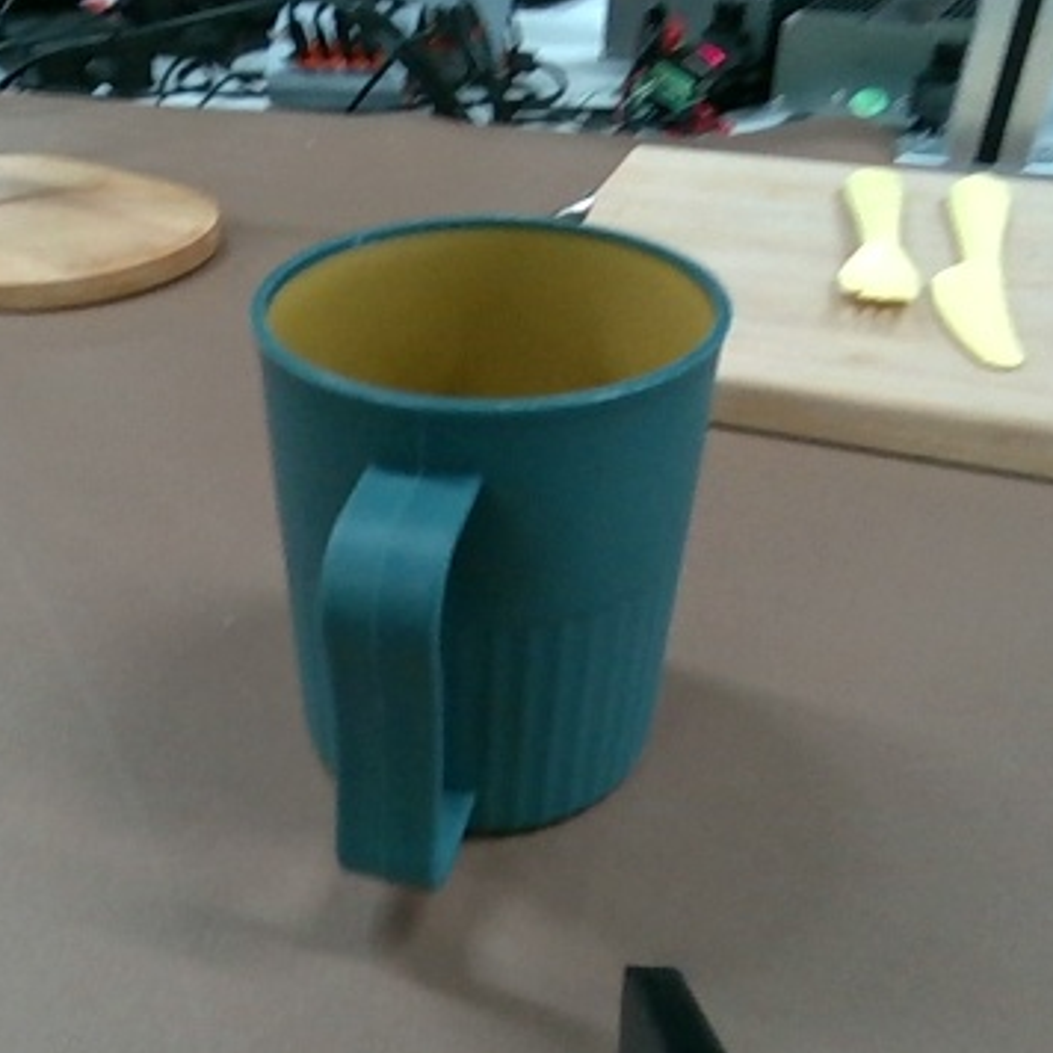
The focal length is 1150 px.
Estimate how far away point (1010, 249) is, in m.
0.426
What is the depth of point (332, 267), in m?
0.219
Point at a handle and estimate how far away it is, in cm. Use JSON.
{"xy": [400, 522], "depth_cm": 16.7}
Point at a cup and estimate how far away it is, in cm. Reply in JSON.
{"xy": [492, 575], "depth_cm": 18.6}
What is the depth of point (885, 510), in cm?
31.6
